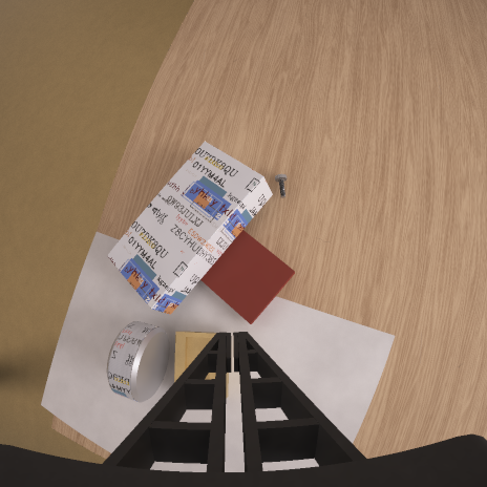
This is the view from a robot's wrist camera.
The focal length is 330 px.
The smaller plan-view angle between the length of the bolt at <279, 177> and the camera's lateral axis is 86 deg.
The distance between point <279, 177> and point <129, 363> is 26.1 centimetres.
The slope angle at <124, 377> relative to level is 15 deg.
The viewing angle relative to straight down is 17 deg.
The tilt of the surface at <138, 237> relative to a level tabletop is 10 deg.
